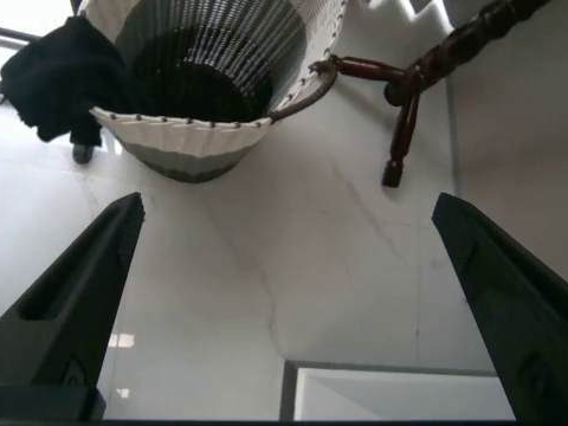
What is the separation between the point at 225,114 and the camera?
986 millimetres

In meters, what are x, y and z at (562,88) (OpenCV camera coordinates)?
(0.687, -0.309, 0.984)

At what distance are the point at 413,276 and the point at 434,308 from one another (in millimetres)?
117

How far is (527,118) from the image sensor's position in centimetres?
106.1

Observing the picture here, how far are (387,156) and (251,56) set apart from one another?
0.509 meters

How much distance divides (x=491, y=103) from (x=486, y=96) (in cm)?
3.1

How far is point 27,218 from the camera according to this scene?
0.821 meters

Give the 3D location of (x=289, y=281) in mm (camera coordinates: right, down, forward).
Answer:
(14, 180, 1020)

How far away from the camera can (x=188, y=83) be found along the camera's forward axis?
0.956 m

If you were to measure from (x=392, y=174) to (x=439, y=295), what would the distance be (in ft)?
1.296

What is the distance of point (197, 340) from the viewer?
0.916 metres

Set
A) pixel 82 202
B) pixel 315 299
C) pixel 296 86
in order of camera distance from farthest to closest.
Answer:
pixel 315 299 > pixel 82 202 > pixel 296 86

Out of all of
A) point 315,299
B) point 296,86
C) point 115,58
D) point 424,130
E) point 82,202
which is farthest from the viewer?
point 424,130

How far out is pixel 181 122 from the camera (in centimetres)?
53.6

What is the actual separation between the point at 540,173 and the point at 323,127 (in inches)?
22.37

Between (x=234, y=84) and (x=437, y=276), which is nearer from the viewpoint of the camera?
(x=234, y=84)

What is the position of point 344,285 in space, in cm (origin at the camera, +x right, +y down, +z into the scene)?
(16.9, 20.1, 107.6)

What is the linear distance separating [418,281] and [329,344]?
13.25 inches

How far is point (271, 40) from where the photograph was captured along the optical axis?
87.6 centimetres

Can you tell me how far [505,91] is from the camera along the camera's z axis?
3.686 ft

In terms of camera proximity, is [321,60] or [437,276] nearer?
[321,60]

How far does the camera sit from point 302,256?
1043 millimetres

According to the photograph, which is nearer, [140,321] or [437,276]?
[140,321]
